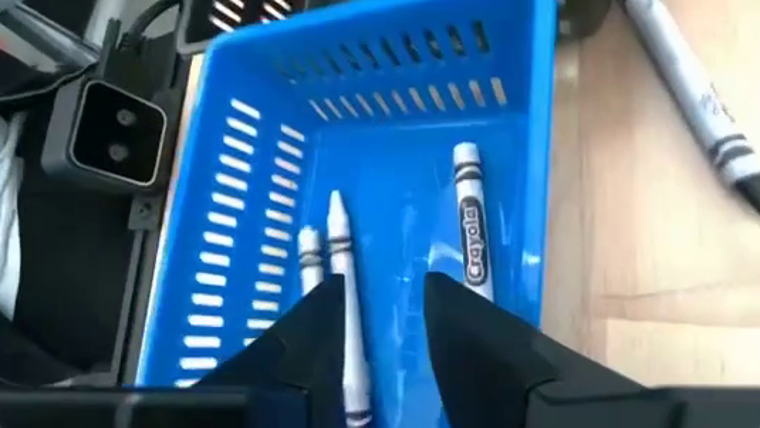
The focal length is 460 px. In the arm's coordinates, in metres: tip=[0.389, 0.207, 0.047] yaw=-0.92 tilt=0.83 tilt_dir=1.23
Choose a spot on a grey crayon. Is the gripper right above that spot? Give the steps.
Grey crayon: at (726, 145)
Going straight down, the gripper lands at: (457, 307)
Gap right in the picture ≈ 0.078 m
Gap up in the picture ≈ 0.038 m
Picture right, in the arm's axes = (cos(yaw), sin(yaw)) = (cos(-0.92), sin(-0.92)) = (0.606, -0.796)
Picture up, in the arm's axes = (-sin(yaw), cos(yaw)) = (0.796, 0.606)
Move = gap right × picture right + gap up × picture up = 0.078 × (0.606, -0.796) + 0.038 × (0.796, 0.606) = (0.078, -0.039) m
Target = tip + move = (0.389, 0.207) + (0.078, -0.039) = (0.467, 0.168) m
Length of the move = √(0.078² + (-0.039)²) = 0.087 m
Lined up (within 0.02 m)? 0.087 ≥ 0.02, so no
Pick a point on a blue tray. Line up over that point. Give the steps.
Blue tray: at (347, 91)
Going straight down, the gripper lands at: (457, 307)
Gap right in the picture ≈ -0.028 m
Gap up in the picture ≈ 0.075 m
Picture right, in the arm's axes = (cos(yaw), sin(yaw)) = (cos(-0.92), sin(-0.92)) = (0.606, -0.796)
Picture up, in the arm's axes = (-sin(yaw), cos(yaw)) = (0.796, 0.606)
Move = gap right × picture right + gap up × picture up = -0.028 × (0.606, -0.796) + 0.075 × (0.796, 0.606) = (0.043, 0.068) m
Target = tip + move = (0.389, 0.207) + (0.043, 0.068) = (0.432, 0.275) m
Length of the move = √(0.043² + 0.068²) = 0.080 m
Lined up before the move (within 0.02 m)? 0.080 ≥ 0.02, so no
